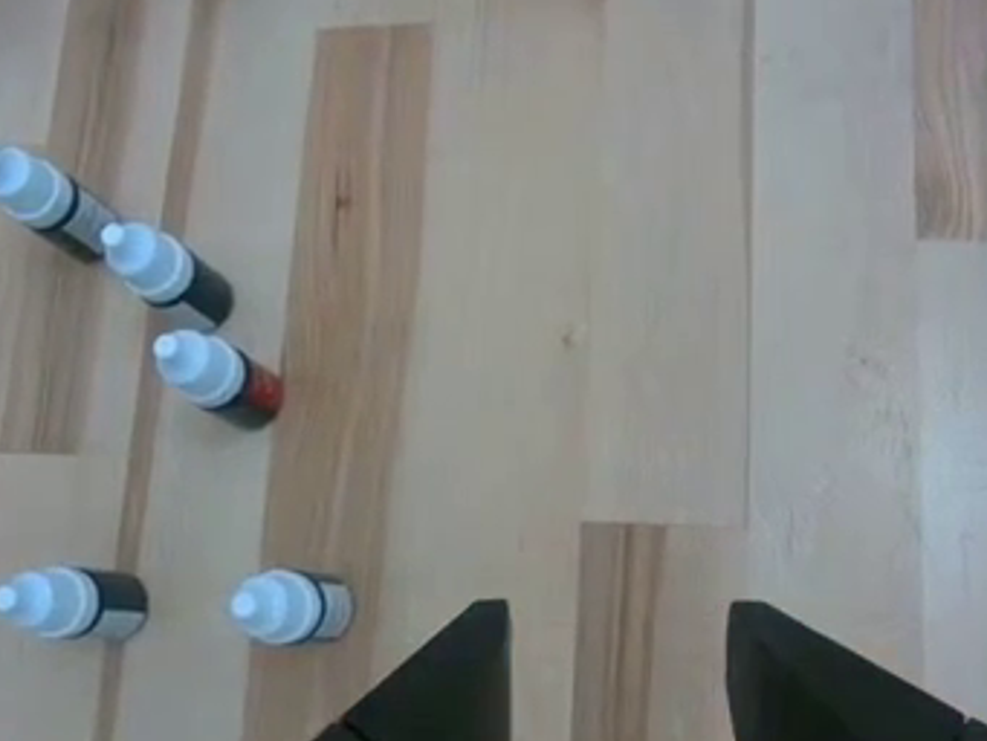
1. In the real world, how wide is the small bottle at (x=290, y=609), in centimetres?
The span of the small bottle at (x=290, y=609) from edge to edge is 1.7 centimetres.
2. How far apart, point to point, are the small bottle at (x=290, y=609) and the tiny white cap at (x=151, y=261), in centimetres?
The direct distance between the small bottle at (x=290, y=609) and the tiny white cap at (x=151, y=261) works out to 9.7 centimetres.
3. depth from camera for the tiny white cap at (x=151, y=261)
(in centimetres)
The estimated depth of the tiny white cap at (x=151, y=261) from the camera is 24.0 centimetres.
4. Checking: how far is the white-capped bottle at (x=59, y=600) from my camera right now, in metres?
From the viewpoint of this photo, the white-capped bottle at (x=59, y=600) is 0.231 metres away.
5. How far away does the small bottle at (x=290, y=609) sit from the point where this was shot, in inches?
The estimated depth of the small bottle at (x=290, y=609) from the camera is 8.7 inches.
